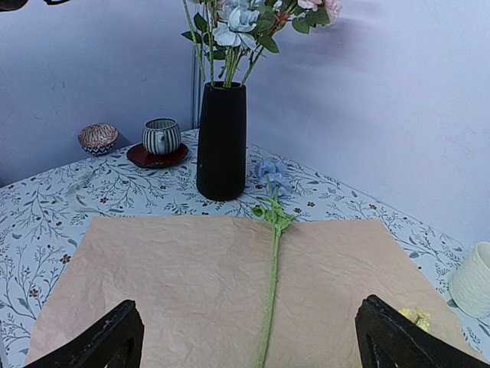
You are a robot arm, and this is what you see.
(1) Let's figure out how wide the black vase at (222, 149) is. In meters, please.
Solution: Close to 0.09 m.
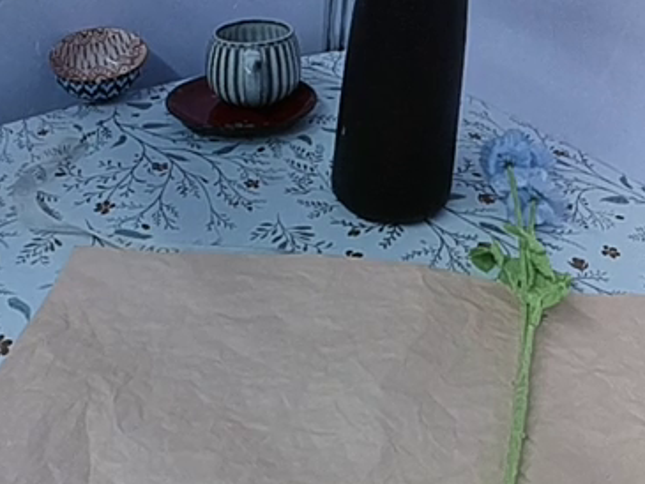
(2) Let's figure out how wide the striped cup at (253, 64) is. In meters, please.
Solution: Close to 0.09 m.
